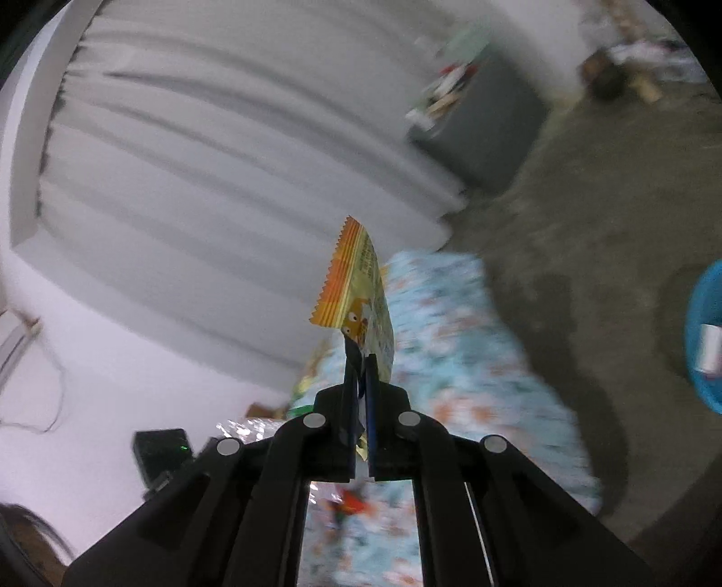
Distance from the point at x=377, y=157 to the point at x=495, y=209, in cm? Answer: Close to 55.4 centimetres.
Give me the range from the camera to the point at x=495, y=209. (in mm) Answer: Roughly 1047 millimetres.
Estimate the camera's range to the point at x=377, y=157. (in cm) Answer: 108.0 centimetres from the camera.
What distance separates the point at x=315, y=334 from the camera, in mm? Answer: It's roughly 1472 millimetres from the lens.
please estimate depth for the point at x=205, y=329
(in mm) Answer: It's about 1346 millimetres away.
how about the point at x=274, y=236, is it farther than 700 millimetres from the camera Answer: yes
